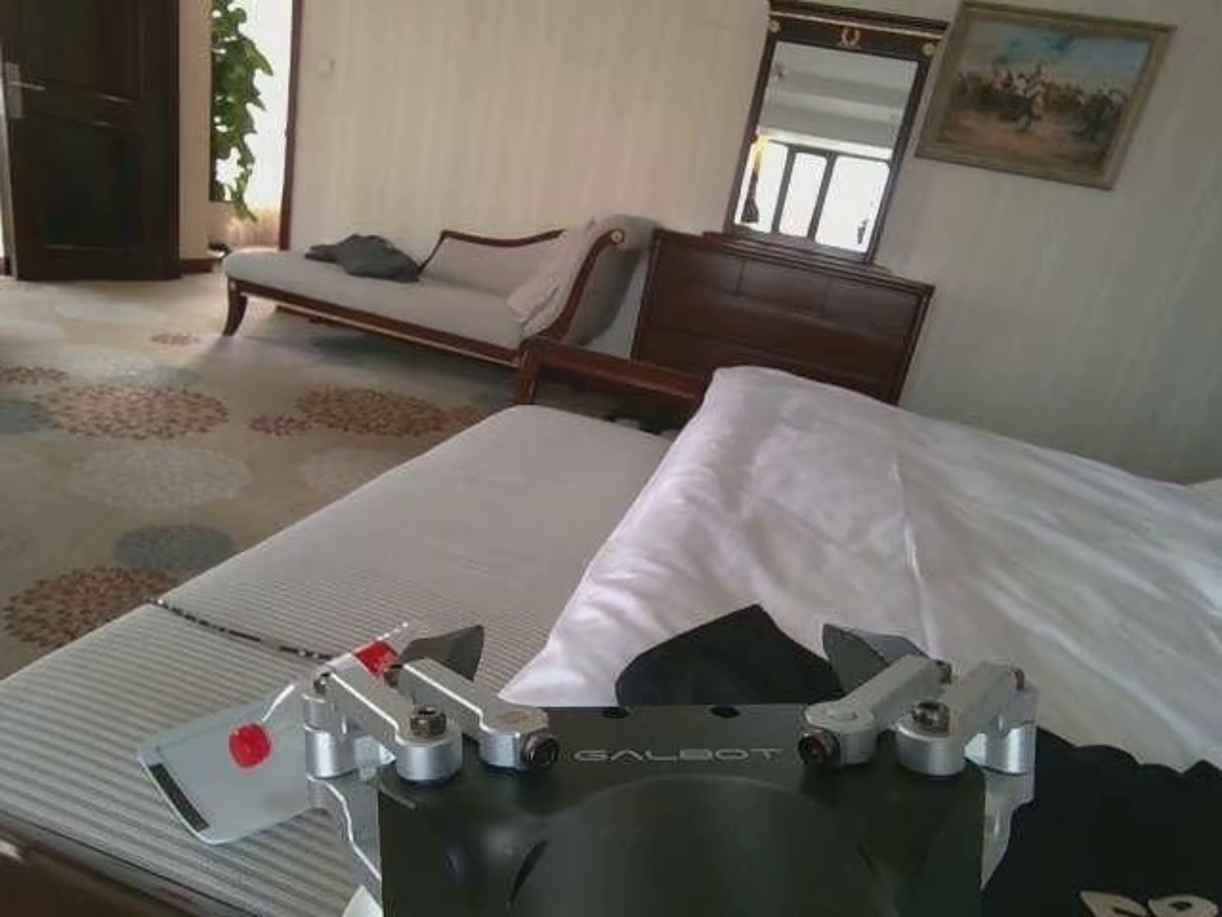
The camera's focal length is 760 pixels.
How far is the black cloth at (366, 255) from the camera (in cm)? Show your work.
Actual size ≈ 51.9 cm
Opposite edges: (312, 248), (415, 262)
Size in pixels = sqrt((415 - 312)^2 + (262 - 248)^2) = 104 px
Distance from the camera = focal length * actual size / size in pixels = 760 * 51.9 / 104 = 379.3 cm
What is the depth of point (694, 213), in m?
3.56
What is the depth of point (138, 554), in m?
1.66
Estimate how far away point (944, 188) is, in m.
3.27
